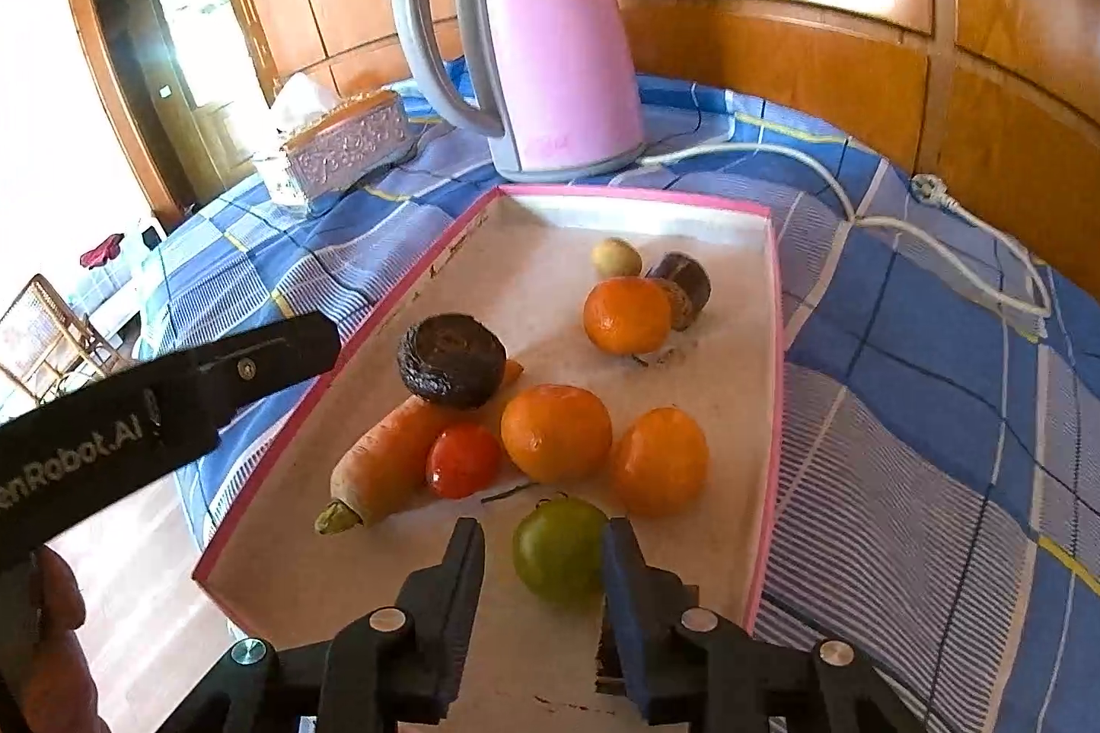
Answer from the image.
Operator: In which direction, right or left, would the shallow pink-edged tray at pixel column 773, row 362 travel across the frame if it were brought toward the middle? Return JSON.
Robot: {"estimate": "left"}
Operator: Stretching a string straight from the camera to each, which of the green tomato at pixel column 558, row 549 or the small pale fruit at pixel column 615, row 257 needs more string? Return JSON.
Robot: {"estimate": "the small pale fruit"}
